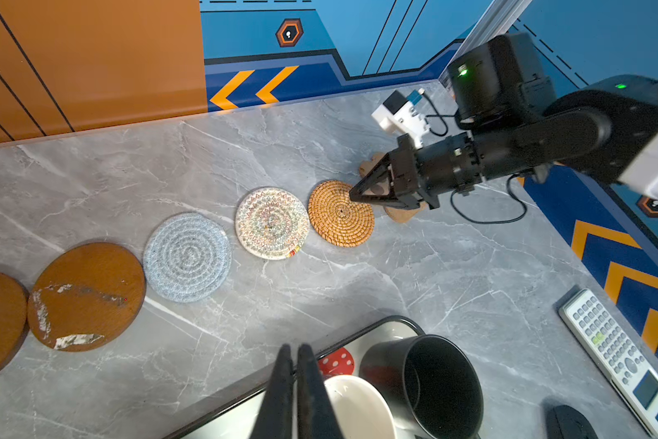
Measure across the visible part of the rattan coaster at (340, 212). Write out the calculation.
Real size ≈ 10.8 cm
Edge pixels: (314, 188), (365, 241)
Size in the image = √((365 − 314)² + (241 − 188)²) = 74 px
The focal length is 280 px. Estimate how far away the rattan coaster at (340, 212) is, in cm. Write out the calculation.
Distance from the camera = focal length × real size / size in the image = 280 × 10.8 / 74 = 40.9 cm
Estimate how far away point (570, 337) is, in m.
0.422
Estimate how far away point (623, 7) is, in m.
0.438
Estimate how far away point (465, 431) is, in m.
0.248
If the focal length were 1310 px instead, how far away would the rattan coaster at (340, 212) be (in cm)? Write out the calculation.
Distance from the camera = focal length × real size / size in the image = 1310 × 10.8 / 74 = 191.2 cm
